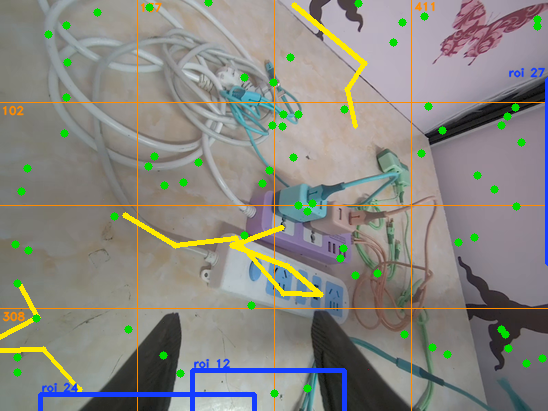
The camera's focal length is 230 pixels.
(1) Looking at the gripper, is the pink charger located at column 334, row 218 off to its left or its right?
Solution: I'd say right.
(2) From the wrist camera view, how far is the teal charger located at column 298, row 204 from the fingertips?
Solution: Roughly 15.1cm.
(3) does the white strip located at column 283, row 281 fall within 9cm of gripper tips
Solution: no
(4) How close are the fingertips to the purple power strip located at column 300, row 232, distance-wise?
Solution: About 19.6cm from the purple power strip located at column 300, row 232.
